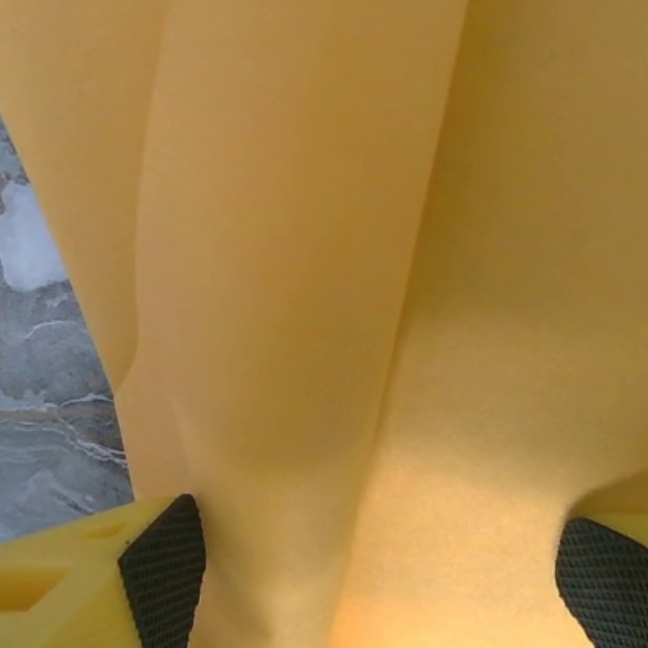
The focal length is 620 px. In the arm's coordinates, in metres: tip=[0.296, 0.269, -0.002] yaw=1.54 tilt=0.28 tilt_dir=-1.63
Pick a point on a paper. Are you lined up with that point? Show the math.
Paper: pixel (513, 224)
Where the gripper would land: (398, 516)
Gap right in the image ~ 0.014 m
Gap up in the image ~ 0.047 m
Image right, in the arm's axes = (cos(yaw), sin(yaw)) = (cos(1.54), sin(1.54)) = (0.031, 1.000)
Image up, in the arm's axes = (-sin(yaw), cos(yaw)) = (-1.000, 0.031)
Move = gap right * image right + gap up * image up = 0.014 * (0.031, 1.000) + 0.047 * (-1.000, 0.031) = (-0.047, 0.015) m
New position = tip + move = (0.296, 0.269) + (-0.047, 0.015) = (0.249, 0.284) m
Distance to move = sqrt((-0.047)**2 + 0.015**2) = 0.049 m
Lined up (within 0.02 m)? 0.049 >= 0.02, so no
